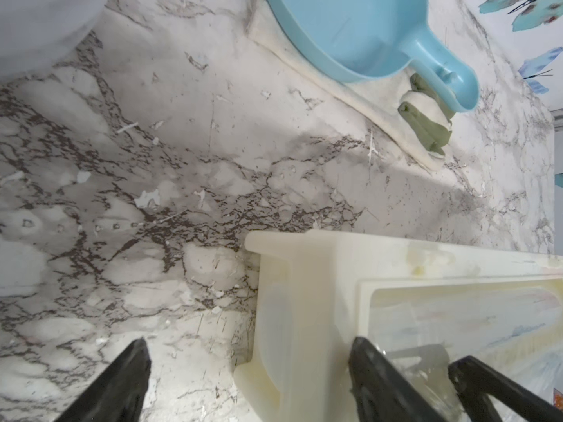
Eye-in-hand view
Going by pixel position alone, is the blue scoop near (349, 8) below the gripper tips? no
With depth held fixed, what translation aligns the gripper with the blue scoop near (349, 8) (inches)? 3 right, 5 up
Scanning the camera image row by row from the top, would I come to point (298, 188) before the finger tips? yes
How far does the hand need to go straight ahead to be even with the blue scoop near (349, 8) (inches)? 7
